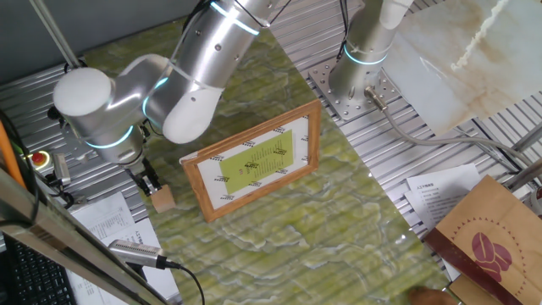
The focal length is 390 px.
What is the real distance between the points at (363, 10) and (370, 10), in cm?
2.8
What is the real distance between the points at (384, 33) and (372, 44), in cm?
4.5
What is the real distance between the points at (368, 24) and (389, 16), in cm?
6.2
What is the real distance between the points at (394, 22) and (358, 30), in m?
0.09
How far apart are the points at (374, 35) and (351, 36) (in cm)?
7.2
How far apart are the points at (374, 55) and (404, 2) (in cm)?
17.7
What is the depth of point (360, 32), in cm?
101.0
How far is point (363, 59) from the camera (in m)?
1.07
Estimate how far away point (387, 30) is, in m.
0.98
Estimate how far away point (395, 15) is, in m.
0.94
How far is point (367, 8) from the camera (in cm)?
94.9
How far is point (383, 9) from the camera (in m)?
0.91
